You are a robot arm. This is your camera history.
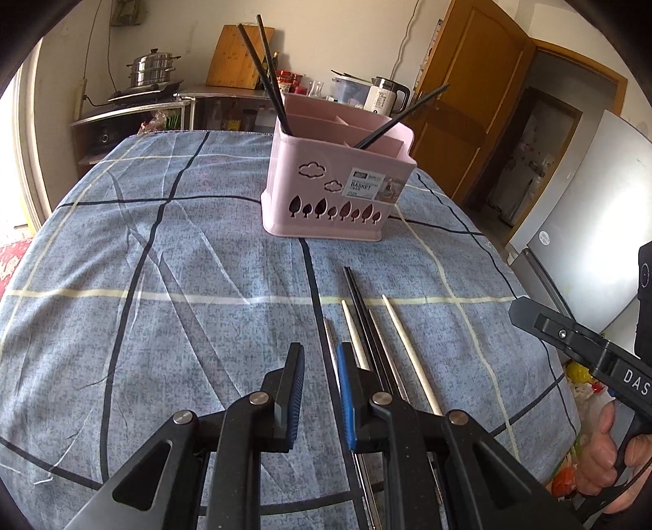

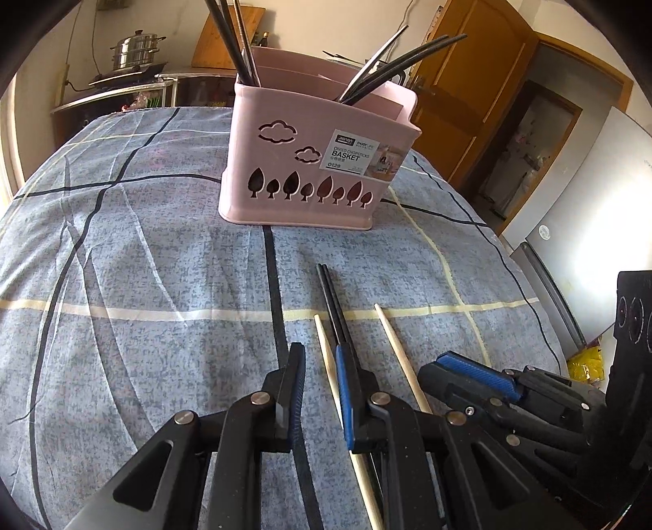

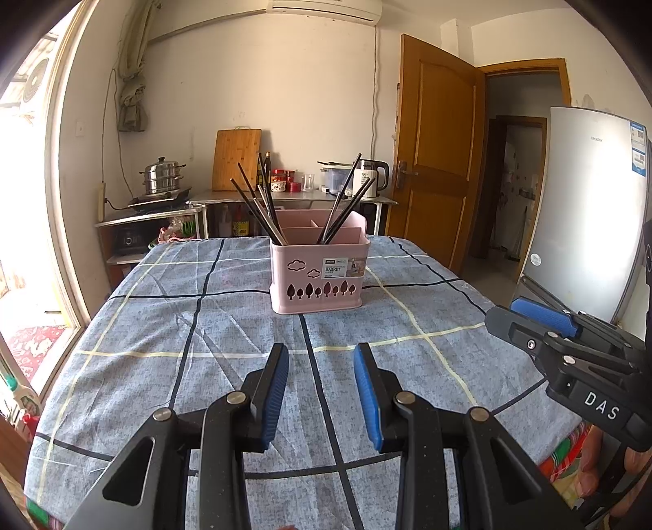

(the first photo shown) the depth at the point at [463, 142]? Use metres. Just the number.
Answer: 1.292
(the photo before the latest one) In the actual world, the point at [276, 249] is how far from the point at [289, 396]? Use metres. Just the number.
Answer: 0.122
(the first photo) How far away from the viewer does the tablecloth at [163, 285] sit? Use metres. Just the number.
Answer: 0.181
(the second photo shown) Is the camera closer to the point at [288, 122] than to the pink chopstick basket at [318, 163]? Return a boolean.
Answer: True
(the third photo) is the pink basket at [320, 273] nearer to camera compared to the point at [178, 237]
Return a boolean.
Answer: True
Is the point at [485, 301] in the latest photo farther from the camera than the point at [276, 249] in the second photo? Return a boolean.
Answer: True
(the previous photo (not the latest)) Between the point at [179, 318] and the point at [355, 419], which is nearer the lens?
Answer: point at [355, 419]
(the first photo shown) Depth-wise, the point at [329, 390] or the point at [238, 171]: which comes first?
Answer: point at [329, 390]
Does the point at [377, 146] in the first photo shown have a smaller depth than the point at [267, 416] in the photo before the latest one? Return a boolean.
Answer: False
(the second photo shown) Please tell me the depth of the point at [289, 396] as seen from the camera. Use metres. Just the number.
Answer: 0.080
